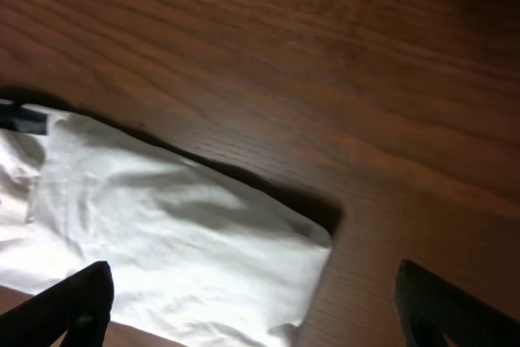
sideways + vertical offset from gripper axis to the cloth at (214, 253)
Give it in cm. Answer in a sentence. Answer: The in-plane displacement from the gripper axis to the cloth at (214, 253) amounts to 3 centimeters to the left and 8 centimeters down.
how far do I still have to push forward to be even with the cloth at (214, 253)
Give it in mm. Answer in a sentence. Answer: To be level with the cloth at (214, 253), the gripper must still advance 117 millimeters.
